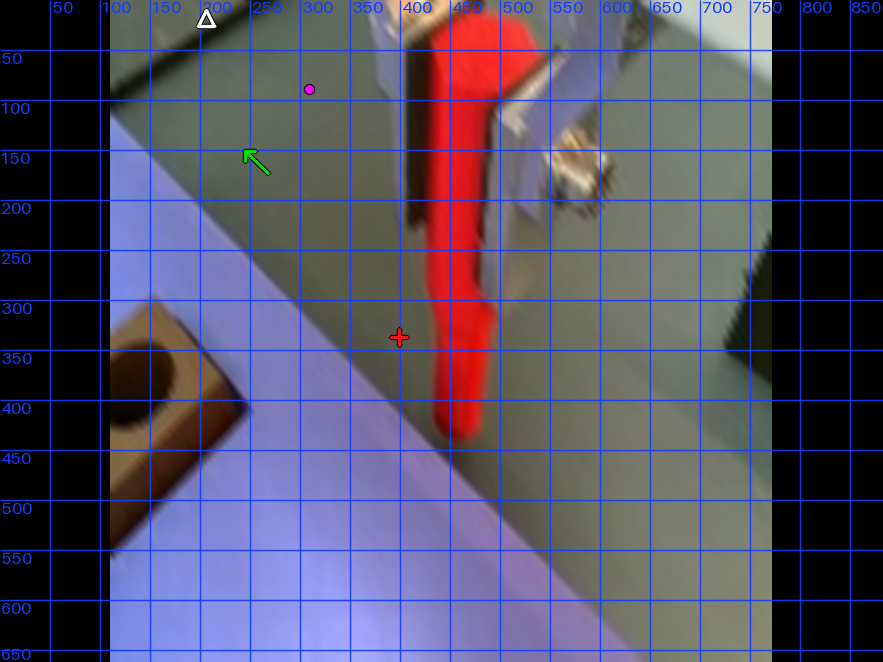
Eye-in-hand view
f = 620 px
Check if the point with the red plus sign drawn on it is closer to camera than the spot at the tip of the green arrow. Yes.
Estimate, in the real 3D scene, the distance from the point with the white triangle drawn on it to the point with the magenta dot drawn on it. Approximately 67 mm.
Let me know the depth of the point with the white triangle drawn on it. Approximately 320 mm.
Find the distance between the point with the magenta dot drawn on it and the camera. Approximately 306 mm.
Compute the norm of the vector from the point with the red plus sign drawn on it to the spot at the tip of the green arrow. Approximately 111 mm.
